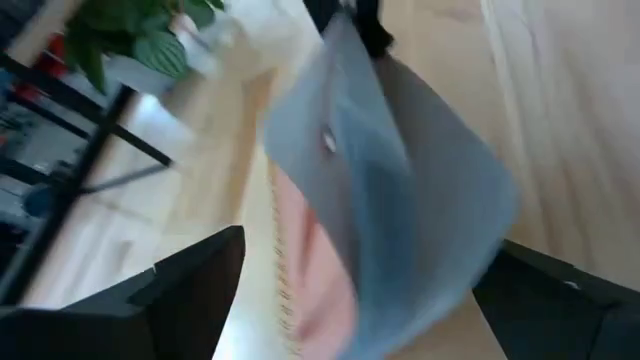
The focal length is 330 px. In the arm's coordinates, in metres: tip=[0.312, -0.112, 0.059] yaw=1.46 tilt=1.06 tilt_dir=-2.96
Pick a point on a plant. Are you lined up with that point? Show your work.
Plant: at (116, 26)
Where the gripper would land if it went straight down: (352, 239)
Error right in the image ≈ -0.252 m
Error up in the image ≈ 0.306 m
Image right, in the arm's axes = (cos(yaw), sin(yaw)) = (cos(1.46), sin(1.46)) = (0.111, 0.994)
Image up, in the arm's axes = (-sin(yaw), cos(yaw)) = (-0.994, 0.111)
Move = error right * image right + error up * image up = -0.252 * (0.111, 0.994) + 0.306 * (-0.994, 0.111) = (-0.332, -0.217) m
New position = tip + move = (0.312, -0.112) + (-0.332, -0.217) = (-0.020, -0.329) m
Distance to move = sqrt((-0.332)^2 + (-0.217)^2) = 0.397 m
Lined up (within 0.02 m)? 0.397 >= 0.02, so no
